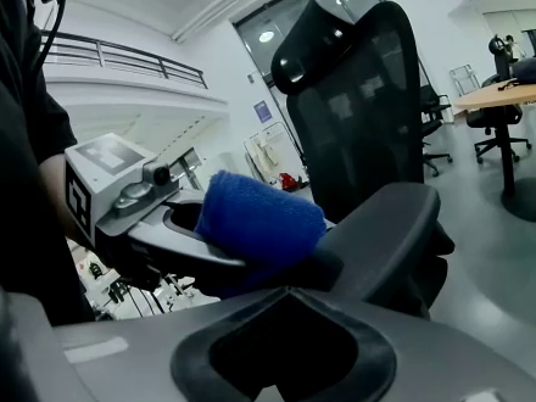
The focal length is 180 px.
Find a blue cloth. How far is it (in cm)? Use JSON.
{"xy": [268, 227], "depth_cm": 12.0}
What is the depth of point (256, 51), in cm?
356.6
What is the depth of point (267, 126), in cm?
384.7
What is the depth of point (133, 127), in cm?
243.4
